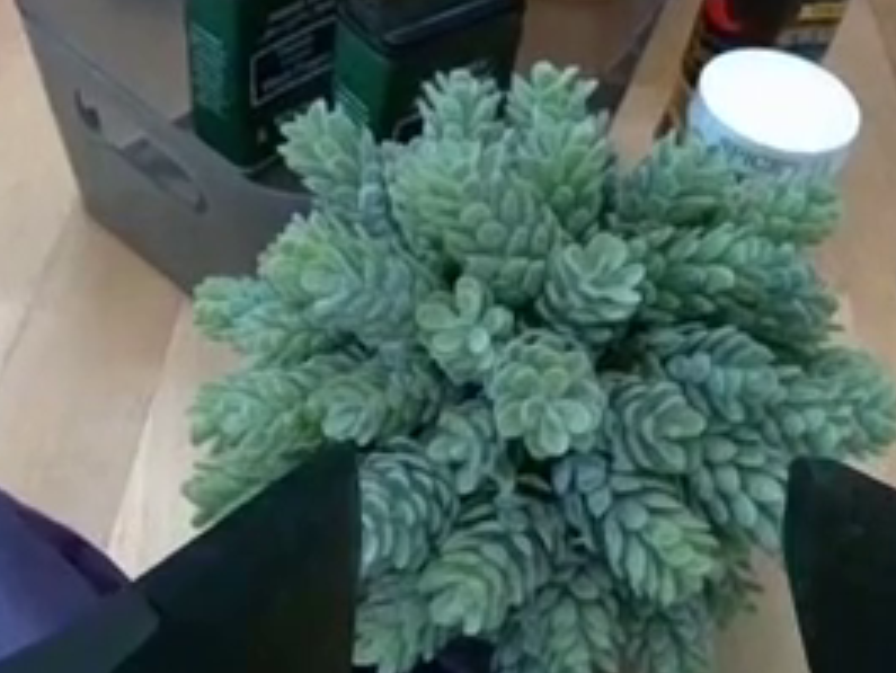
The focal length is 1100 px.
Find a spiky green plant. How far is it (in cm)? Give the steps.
Position in the image: (529, 319)
Edge pixels: (408, 670), (636, 164)
Size in pixels = √((636 − 408)² + (670 − 164)²) = 555 px
Physical size ≈ 11.5 cm
Depth = focal length × physical size ÷ size in pixels = 1100 × 11.5 ÷ 555 = 22.8 cm
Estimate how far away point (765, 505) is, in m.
0.211
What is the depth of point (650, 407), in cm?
20.9
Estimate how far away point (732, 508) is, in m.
0.212
